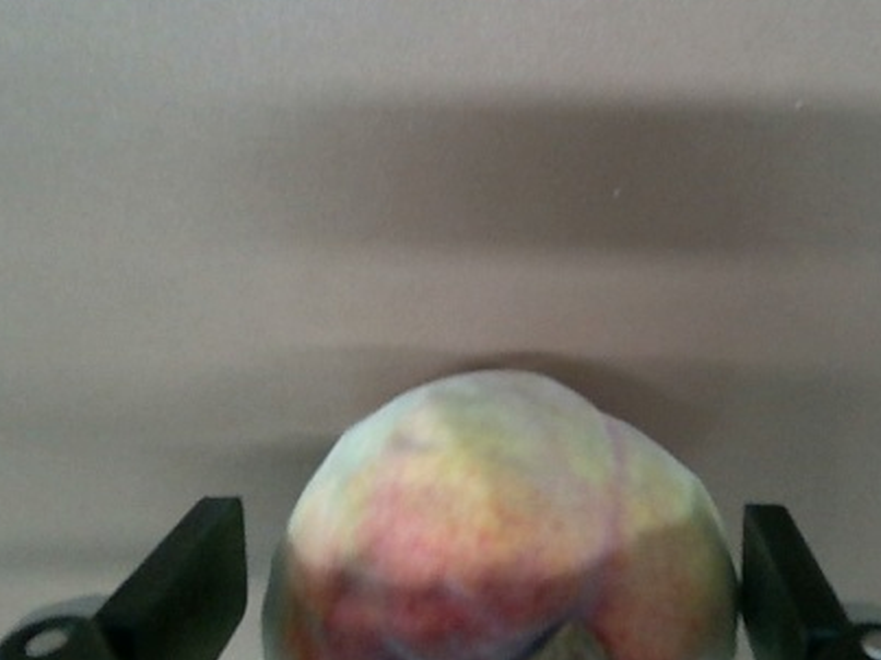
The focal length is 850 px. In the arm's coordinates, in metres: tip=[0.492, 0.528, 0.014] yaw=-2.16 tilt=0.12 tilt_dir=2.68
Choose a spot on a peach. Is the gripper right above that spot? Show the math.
Peach: at (490, 512)
Spot straight below the gripper: (500, 523)
Gap right in the picture ~ 0.000 m
Gap up in the picture ~ 0.025 m
Picture right, in the arm's axes = (cos(yaw), sin(yaw)) = (cos(-2.16), sin(-2.16)) = (-0.556, -0.831)
Picture up, in the arm's axes = (-sin(yaw), cos(yaw)) = (0.831, -0.556)
Move = gap right * picture right + gap up * picture up = 0.000 * (-0.556, -0.831) + 0.025 * (0.831, -0.556) = (0.021, -0.014) m
Goal = tip + move = (0.492, 0.528) + (0.021, -0.014) = (0.513, 0.514) m
Length of the move = sqrt(0.021**2 + (-0.014)**2) = 0.025 m
Lined up (within 0.02 m)? 0.025 >= 0.02, so no
